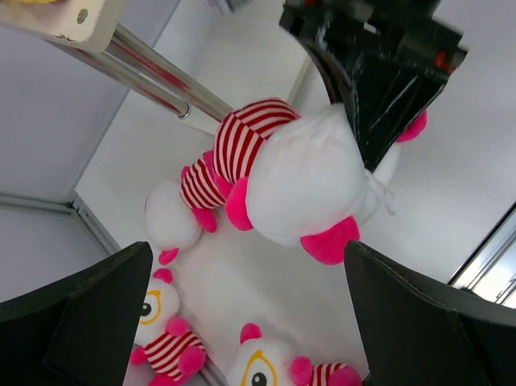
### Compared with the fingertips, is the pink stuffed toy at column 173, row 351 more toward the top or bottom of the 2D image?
bottom

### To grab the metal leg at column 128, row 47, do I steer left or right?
left

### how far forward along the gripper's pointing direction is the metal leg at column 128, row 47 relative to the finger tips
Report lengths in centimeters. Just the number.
19.3

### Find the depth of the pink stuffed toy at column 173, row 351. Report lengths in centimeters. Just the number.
52.2

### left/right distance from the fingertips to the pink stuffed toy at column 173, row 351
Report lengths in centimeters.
left by 11.1

